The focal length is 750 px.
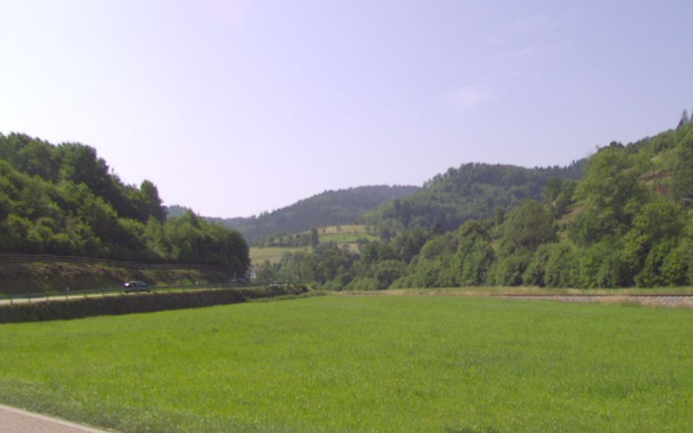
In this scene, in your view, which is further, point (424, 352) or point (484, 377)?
point (424, 352)

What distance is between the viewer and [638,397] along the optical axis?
1329cm

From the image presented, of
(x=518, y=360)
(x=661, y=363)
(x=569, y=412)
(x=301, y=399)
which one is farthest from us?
(x=518, y=360)

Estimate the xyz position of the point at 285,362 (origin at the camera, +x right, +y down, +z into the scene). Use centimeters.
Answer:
(-206, 497, 2645)

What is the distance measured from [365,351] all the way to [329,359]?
2979 mm

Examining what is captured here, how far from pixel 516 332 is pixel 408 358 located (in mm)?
9937

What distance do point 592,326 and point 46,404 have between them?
27.6 metres

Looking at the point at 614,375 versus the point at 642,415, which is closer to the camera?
the point at 642,415

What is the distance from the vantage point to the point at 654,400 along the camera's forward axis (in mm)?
12761

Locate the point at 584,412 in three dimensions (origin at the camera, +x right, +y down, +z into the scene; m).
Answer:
(4.03, 3.23, 12.20)

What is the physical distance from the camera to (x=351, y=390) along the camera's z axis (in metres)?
16.6

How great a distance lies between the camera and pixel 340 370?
21.9 metres

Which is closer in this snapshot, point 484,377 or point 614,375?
point 614,375

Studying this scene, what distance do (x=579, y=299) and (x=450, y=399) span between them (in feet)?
191

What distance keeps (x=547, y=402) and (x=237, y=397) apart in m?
6.10

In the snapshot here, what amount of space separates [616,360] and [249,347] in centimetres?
1984

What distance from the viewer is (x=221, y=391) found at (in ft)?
54.5

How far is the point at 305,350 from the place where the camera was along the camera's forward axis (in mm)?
30531

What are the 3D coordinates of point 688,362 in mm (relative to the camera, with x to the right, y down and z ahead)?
(9027, 3717, 18783)

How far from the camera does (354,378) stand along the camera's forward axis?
1849 cm

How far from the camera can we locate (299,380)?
775 inches

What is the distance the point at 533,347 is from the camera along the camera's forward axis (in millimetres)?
25349

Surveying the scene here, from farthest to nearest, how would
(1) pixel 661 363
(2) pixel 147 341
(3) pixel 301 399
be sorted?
(2) pixel 147 341
(1) pixel 661 363
(3) pixel 301 399
